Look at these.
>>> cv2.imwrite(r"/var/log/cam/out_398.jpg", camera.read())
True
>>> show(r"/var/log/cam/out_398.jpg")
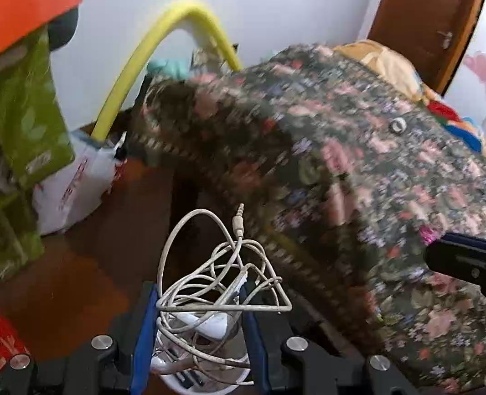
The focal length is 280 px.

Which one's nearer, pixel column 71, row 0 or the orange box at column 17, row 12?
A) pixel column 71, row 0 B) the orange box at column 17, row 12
B) the orange box at column 17, row 12
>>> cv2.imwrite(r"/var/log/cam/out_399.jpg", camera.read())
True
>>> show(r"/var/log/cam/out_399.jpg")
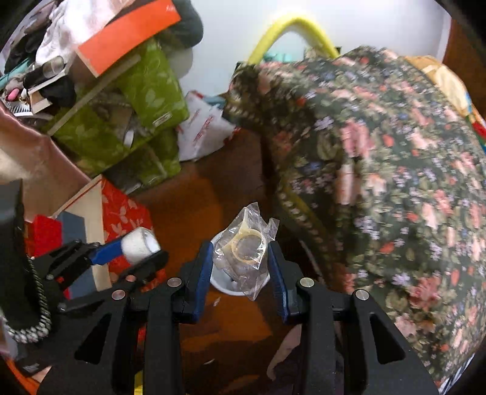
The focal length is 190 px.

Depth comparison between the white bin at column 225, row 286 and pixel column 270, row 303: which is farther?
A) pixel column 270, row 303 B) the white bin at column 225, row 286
A) pixel column 270, row 303
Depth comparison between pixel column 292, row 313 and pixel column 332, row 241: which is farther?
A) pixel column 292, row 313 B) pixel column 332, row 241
B) pixel column 332, row 241
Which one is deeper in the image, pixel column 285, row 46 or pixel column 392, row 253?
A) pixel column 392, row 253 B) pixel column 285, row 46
B) pixel column 285, row 46
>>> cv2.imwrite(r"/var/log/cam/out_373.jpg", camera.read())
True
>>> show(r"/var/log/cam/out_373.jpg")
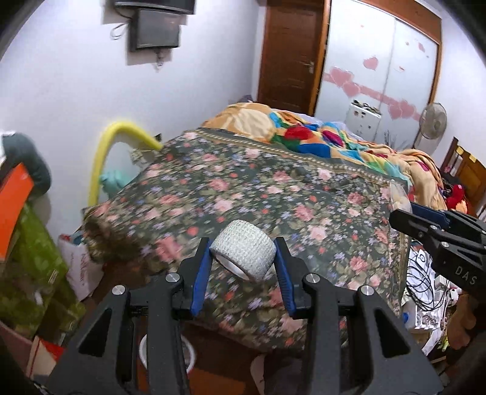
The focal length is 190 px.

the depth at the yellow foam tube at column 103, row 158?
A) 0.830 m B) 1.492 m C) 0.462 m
A) 0.830 m
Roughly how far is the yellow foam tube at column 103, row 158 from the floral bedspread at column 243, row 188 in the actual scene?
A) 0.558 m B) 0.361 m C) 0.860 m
C) 0.860 m
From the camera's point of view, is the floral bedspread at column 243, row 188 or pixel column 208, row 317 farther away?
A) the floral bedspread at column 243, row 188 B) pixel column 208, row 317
A) the floral bedspread at column 243, row 188
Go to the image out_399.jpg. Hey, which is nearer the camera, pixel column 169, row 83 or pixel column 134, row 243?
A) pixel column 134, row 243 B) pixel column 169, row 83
A) pixel column 134, row 243
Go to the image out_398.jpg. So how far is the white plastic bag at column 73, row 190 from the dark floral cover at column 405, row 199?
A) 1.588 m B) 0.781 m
B) 0.781 m
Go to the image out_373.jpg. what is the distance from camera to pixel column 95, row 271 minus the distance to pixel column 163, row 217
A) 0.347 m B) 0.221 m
B) 0.221 m
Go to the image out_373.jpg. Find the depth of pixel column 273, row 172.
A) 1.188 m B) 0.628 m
B) 0.628 m
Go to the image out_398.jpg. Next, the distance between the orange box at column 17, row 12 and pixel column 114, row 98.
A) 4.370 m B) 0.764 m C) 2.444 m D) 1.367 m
B) 0.764 m
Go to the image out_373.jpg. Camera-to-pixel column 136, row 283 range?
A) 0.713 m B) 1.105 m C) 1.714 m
A) 0.713 m
